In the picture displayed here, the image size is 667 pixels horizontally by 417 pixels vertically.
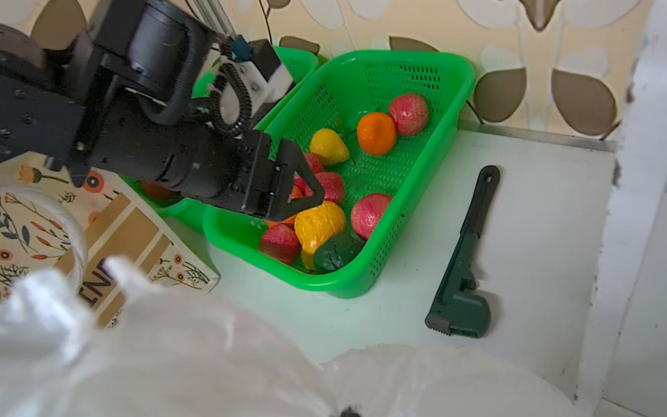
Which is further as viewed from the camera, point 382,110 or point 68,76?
point 382,110

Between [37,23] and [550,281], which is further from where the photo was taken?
[37,23]

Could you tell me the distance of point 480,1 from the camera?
49.0 centimetres

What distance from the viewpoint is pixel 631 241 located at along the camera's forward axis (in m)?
0.12

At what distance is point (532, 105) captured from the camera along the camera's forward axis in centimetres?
55.2

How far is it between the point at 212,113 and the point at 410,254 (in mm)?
290

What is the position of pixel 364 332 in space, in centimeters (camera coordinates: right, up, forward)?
(3.7, -13.3, 46.5)

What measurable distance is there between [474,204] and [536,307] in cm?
13.6

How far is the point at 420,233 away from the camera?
520 millimetres

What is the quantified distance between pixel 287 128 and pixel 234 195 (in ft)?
0.98

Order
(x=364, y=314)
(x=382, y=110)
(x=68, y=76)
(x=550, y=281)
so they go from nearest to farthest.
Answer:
(x=68, y=76), (x=550, y=281), (x=364, y=314), (x=382, y=110)

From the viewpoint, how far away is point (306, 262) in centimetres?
52.2

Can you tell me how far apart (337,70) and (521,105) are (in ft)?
0.92

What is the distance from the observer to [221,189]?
34.3 cm

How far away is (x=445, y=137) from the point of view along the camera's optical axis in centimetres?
49.6

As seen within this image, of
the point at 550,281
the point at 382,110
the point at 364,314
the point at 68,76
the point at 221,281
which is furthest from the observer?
the point at 382,110

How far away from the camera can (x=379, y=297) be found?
0.49 metres

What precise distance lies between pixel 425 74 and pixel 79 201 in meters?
0.48

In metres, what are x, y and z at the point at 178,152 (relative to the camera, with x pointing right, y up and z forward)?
(-0.115, 0.039, 0.305)

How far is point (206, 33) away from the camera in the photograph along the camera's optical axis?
28.1cm

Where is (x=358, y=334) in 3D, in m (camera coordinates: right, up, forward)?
(0.030, -0.136, 0.467)

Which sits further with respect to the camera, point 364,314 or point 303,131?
point 303,131

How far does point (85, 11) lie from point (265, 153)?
52.1 centimetres
